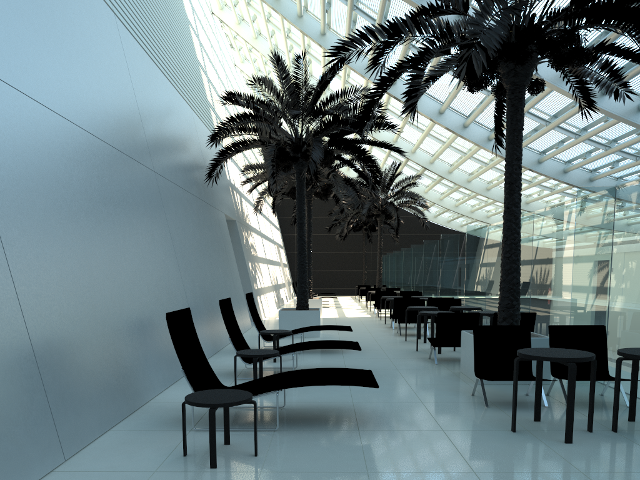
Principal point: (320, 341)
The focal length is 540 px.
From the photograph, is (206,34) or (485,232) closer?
(485,232)

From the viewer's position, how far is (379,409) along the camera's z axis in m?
6.16

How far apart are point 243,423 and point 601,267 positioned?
519 centimetres

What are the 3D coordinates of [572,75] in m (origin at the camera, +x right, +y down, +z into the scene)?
(4.04, -4.26, 8.73)

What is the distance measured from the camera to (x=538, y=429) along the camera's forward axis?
5.33 meters

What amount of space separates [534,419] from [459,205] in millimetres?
26706

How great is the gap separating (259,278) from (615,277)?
1423 cm

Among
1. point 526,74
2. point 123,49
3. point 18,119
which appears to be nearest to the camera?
point 18,119

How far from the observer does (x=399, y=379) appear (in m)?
7.87

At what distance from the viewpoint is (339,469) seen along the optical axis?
14.0ft

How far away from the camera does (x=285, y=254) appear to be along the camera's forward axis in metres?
37.5

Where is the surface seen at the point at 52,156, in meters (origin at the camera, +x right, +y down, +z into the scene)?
(-2.67, -1.84, 5.42)

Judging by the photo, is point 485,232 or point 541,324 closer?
point 541,324

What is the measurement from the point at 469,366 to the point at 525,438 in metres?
2.93

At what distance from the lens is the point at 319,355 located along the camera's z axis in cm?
1025

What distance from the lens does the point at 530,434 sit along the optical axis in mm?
5181

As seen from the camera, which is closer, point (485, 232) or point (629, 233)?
point (629, 233)

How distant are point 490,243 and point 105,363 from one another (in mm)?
9683

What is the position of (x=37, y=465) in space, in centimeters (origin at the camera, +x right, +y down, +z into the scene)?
(-210, 92, 406)

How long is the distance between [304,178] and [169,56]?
4.05 m

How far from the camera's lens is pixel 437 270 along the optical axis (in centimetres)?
1855

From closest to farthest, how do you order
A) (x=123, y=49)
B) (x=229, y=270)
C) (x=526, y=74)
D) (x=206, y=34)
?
(x=526, y=74) → (x=123, y=49) → (x=229, y=270) → (x=206, y=34)

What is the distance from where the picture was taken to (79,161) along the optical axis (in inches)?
238
